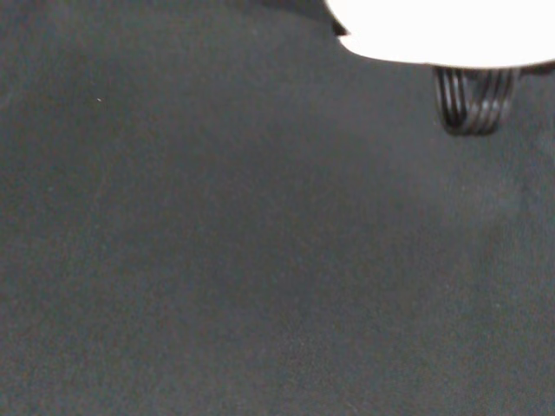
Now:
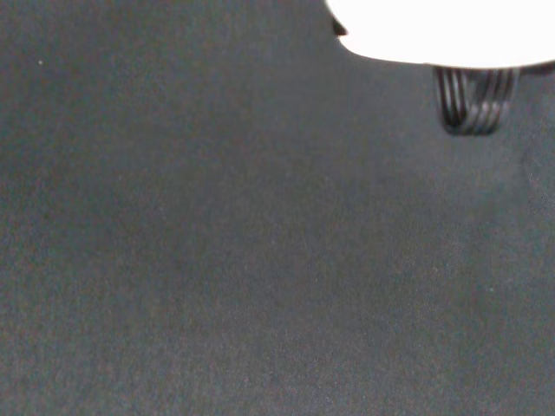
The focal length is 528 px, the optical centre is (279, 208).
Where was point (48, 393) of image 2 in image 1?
[95, 393]
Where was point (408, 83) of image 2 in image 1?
[420, 119]
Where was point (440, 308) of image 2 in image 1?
[451, 322]
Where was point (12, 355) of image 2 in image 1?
[64, 357]
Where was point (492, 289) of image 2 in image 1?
[498, 304]
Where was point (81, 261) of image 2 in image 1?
[129, 273]
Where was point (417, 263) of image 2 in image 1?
[430, 280]
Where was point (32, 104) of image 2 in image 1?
[89, 134]
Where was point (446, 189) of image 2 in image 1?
[455, 213]
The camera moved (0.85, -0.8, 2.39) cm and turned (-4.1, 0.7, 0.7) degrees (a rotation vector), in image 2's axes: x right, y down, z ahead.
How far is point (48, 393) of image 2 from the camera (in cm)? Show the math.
In image 1: (95, 393)
Lens distortion: small
Without the rotation = (95, 393) rotated by (4.1, -0.7, -0.7) degrees = (94, 354)
Parallax in x = 94 − 48 = 46 px
Pixels from centre = 94 − 279 = -185 px
Depth = (focal length × move right − pixels from centre × move ahead) ÷ parallax = (528 × 0.85 − (-185) × 2.39) ÷ 46 = (448.8 − (-442.15)) ÷ 46 = 890.95 ÷ 46 = 19.4 cm
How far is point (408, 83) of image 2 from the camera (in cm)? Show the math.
In image 1: (420, 119)
Lens distortion: small
Without the rotation = (420, 119) rotated by (4.1, -0.7, -0.7) degrees = (414, 78)
Parallax in x = 414 − 408 = 6 px, too small to triangulate
Depth ≈ 21.5 cm
